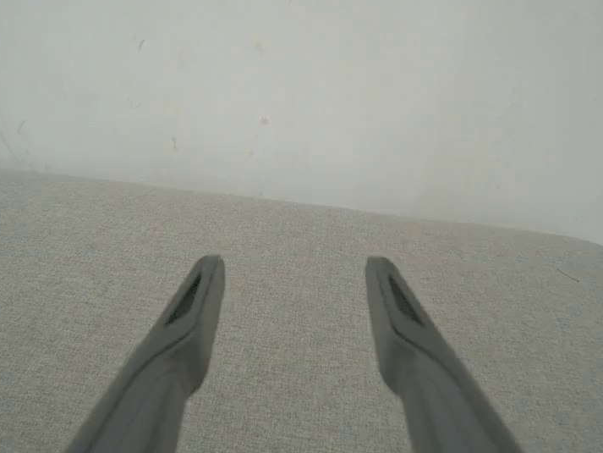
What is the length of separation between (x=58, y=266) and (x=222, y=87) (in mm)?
310

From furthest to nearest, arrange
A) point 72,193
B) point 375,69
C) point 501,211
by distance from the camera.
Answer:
point 501,211
point 375,69
point 72,193

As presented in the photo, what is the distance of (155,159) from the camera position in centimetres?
59.8

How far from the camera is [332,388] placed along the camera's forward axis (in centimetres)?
25.2

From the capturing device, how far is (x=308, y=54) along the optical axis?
50.3cm

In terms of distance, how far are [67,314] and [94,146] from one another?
0.394m

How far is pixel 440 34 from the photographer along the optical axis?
0.475 metres

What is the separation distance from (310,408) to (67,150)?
0.552 m

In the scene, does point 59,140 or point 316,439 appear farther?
point 59,140

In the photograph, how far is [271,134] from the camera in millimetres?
556

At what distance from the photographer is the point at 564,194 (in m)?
0.542

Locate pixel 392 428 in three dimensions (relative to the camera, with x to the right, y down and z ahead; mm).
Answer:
(52, 115, 232)

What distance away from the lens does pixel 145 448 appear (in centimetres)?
6.5

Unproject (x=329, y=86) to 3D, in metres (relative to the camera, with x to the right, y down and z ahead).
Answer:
(0.035, -0.170, 0.517)

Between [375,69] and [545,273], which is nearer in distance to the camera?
[545,273]

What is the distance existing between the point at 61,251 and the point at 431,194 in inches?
17.38

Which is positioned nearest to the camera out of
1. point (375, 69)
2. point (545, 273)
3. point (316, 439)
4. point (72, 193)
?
point (316, 439)

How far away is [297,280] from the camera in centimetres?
33.7

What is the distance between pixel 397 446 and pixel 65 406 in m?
0.181

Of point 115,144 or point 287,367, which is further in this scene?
point 115,144

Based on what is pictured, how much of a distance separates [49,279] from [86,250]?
0.044 metres

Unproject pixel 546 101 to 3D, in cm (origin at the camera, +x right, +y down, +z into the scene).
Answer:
(28.7, -14.7, 49.3)

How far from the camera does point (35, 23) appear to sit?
1.723 ft
